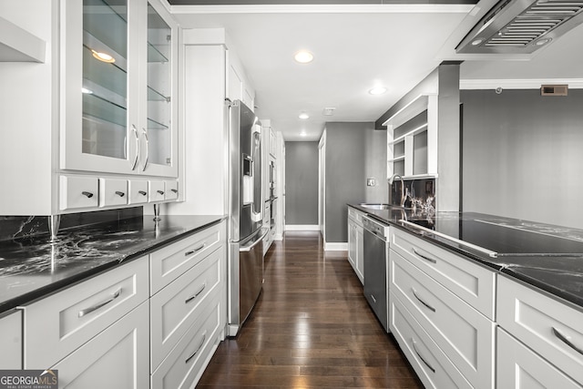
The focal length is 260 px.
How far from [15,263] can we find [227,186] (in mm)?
1321

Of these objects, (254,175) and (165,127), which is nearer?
(165,127)

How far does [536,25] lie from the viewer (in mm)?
1405

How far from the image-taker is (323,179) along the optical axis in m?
5.41

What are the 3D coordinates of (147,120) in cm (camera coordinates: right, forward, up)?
(-87, 156, 44)

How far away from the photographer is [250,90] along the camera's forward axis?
302 cm

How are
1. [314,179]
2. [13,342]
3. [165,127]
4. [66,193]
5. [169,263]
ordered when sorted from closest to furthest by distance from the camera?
[13,342], [66,193], [169,263], [165,127], [314,179]

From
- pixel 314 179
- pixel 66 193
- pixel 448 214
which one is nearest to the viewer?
pixel 66 193

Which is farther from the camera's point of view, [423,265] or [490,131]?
[490,131]

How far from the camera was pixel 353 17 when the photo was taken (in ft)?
6.13

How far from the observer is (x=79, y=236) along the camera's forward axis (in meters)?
1.25

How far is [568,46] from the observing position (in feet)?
7.63

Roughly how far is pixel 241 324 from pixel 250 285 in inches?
13.1

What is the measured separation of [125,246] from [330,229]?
419cm

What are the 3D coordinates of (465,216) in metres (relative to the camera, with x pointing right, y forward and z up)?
(1.50, 2.22, -0.19)

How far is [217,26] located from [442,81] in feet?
6.94

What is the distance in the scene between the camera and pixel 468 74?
2.83 m

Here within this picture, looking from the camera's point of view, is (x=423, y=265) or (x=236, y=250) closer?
(x=423, y=265)

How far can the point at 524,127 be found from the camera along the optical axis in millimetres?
3064

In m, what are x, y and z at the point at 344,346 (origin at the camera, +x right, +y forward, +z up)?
(0.40, 1.94, -1.14)

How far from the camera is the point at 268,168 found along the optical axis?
161 inches

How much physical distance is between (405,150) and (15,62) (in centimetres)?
368

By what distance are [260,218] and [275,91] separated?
5.71 feet
